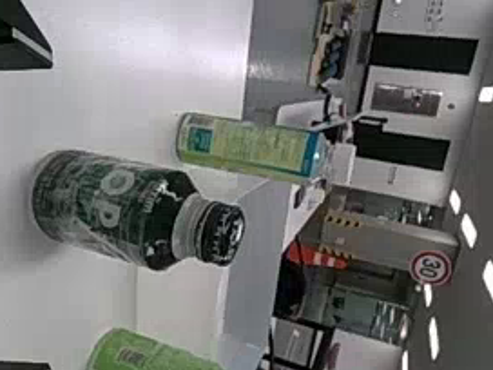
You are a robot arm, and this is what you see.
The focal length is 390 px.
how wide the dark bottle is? I'd put it at 5.7 centimeters.
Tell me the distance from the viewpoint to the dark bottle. About 22.4 centimeters.
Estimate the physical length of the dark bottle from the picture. Probably 13.4 centimeters.
